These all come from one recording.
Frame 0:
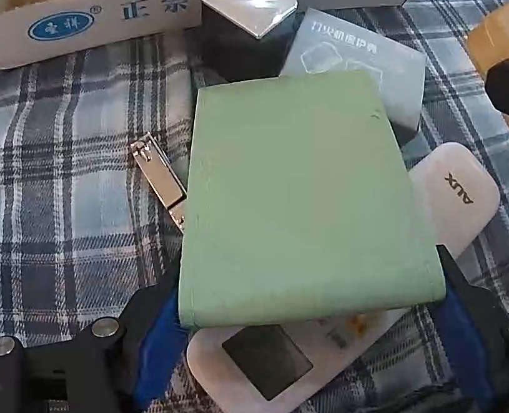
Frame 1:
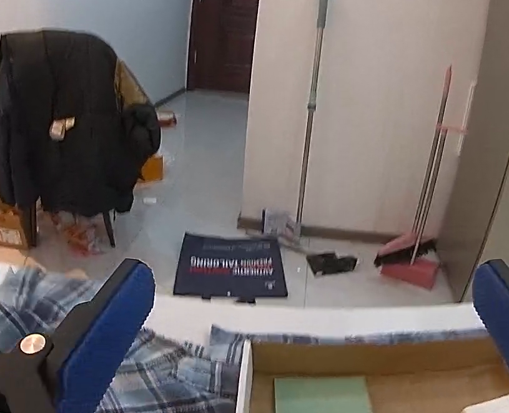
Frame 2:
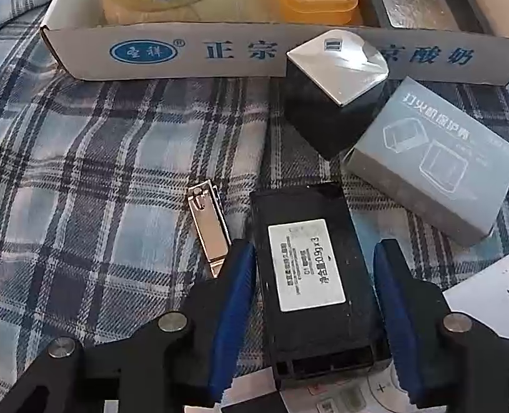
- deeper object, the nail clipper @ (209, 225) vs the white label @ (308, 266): the nail clipper
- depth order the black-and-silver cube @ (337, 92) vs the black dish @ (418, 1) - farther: the black dish
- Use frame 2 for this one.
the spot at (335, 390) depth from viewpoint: 110 millimetres
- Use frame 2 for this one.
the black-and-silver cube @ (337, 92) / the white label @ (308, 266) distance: 59 millimetres
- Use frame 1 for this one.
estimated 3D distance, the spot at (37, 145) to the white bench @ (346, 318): 1238 millimetres
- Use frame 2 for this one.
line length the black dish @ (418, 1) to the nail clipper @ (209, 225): 177 millimetres
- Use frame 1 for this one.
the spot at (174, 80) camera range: 3878 millimetres
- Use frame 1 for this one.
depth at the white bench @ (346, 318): 353 millimetres
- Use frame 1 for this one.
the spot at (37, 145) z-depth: 1193 millimetres
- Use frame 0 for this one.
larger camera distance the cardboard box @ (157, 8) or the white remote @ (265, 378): the cardboard box
